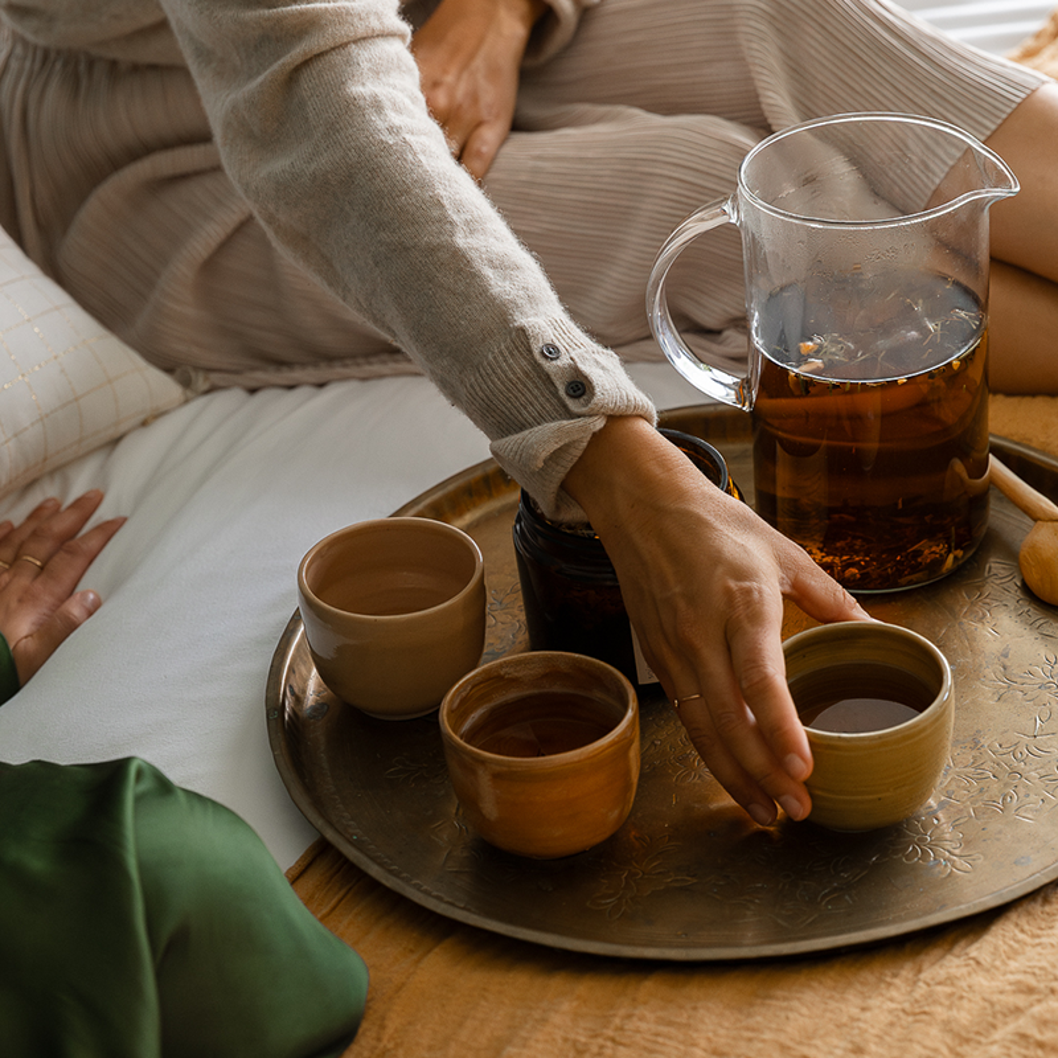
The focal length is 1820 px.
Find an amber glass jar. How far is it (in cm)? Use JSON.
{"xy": [589, 577], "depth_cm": 84.4}
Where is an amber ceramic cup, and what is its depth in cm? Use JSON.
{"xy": [870, 720], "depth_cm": 78.1}
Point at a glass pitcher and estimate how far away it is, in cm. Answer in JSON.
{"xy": [861, 340], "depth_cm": 86.3}
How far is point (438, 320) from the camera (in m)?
0.855
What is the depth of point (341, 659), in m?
0.845
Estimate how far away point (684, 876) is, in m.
0.780
